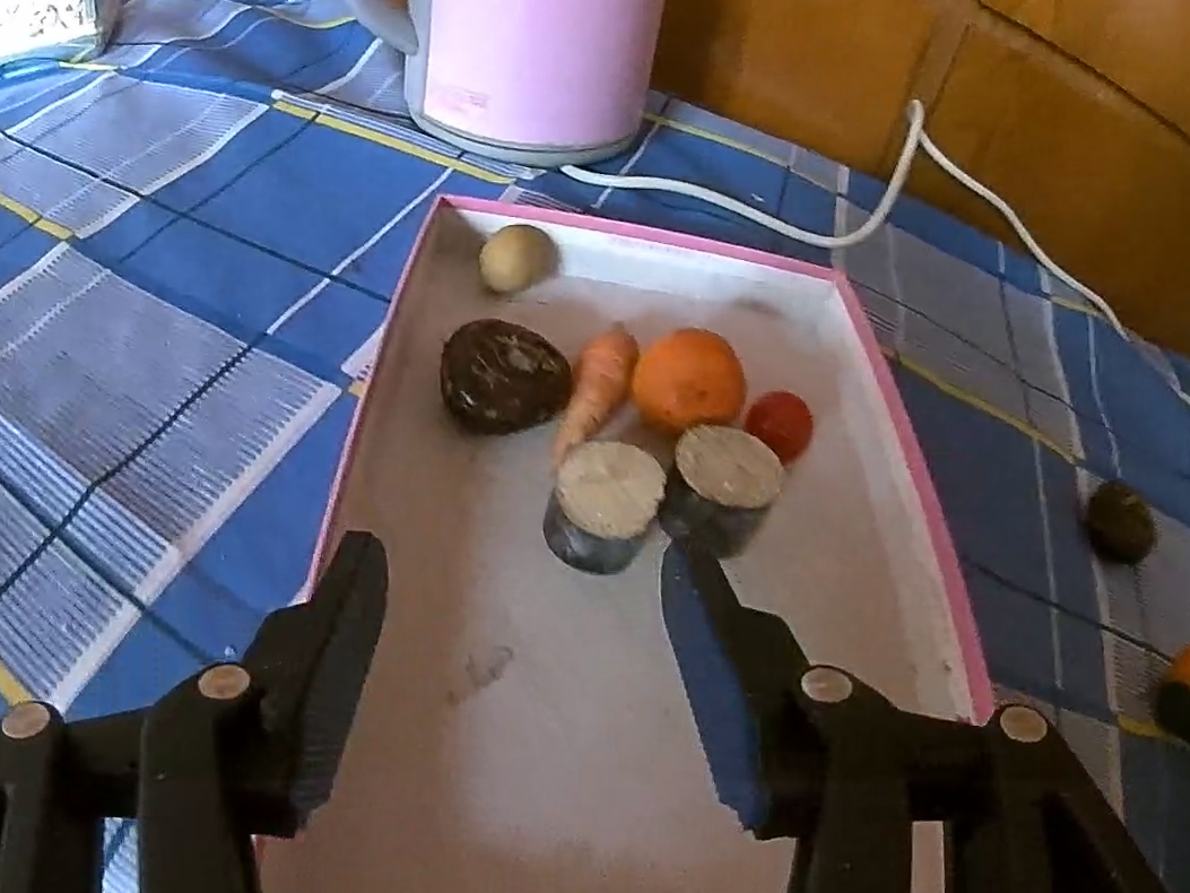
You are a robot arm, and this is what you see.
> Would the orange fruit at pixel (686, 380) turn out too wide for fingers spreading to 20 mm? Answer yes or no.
Yes.
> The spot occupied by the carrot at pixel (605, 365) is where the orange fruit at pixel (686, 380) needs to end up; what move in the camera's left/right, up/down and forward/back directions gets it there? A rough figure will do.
25 mm to the left / 5 mm up / 16 mm forward.
